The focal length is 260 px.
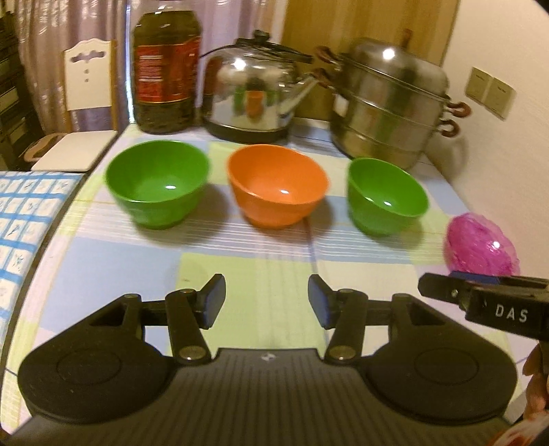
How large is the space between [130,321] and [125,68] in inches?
66.49

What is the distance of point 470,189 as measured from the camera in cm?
52.3

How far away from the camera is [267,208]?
0.33 m

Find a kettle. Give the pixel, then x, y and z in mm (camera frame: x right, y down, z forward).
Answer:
(253, 92), at (-30, -259, 487)

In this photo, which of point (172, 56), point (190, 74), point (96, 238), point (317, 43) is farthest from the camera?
point (317, 43)

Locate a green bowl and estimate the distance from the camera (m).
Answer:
(158,183), 0.387 m

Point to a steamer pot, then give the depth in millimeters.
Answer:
(391, 103), 439 millimeters

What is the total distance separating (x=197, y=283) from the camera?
0.30m

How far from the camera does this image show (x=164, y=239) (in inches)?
13.30

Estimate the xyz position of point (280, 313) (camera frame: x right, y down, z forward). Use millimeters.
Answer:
(15, 114, 291)

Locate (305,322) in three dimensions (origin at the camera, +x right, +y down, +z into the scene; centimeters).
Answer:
(4.5, 12.5, 28.5)

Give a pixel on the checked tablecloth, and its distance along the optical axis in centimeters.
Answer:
[240, 274], 32.2 centimeters

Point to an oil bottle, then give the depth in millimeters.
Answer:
(166, 68), 428 millimeters

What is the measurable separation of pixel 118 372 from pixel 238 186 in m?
0.28

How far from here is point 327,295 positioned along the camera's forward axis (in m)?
0.11

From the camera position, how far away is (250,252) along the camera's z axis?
13.83 inches

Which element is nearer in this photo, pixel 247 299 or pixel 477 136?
pixel 247 299

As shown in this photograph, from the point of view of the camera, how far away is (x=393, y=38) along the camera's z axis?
0.53 metres

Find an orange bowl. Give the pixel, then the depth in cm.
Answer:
[278, 185], 43.3 cm

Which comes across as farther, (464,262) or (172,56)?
(172,56)

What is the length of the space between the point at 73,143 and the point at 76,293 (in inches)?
49.65

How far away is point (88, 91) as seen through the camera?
1.03 metres

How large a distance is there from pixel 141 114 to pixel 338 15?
1.841 ft
